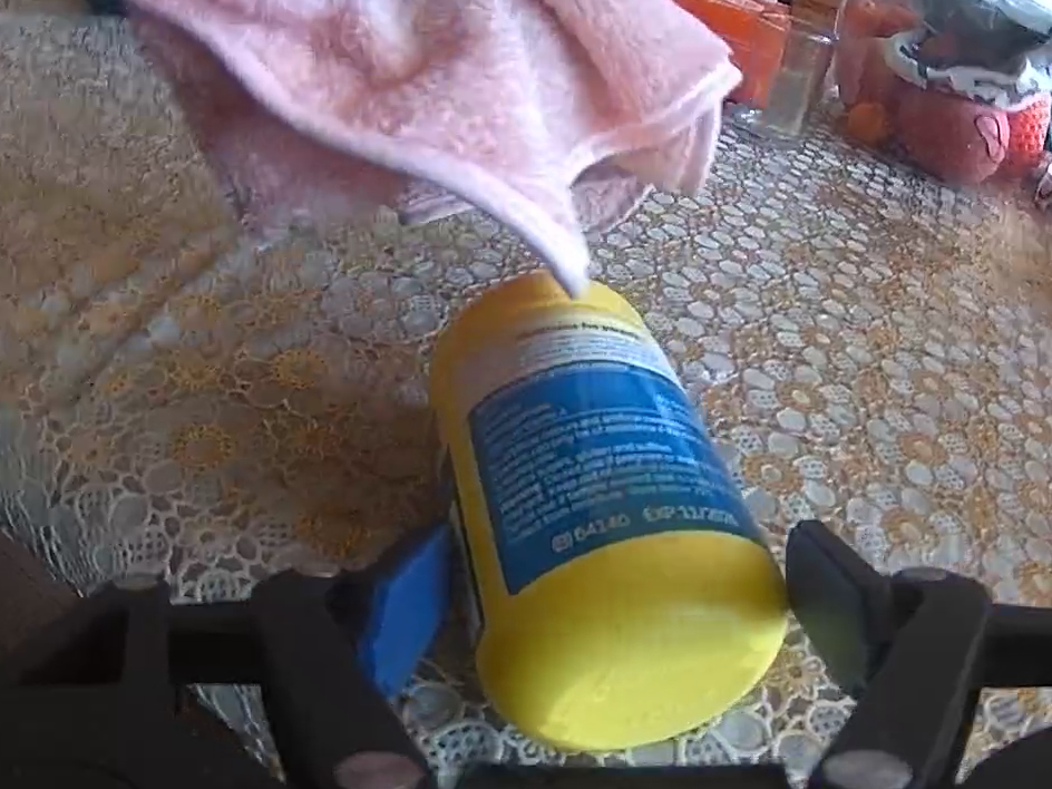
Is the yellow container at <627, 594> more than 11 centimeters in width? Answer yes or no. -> no
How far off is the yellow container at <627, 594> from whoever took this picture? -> Roughly 0.114 meters from the viewpoint.
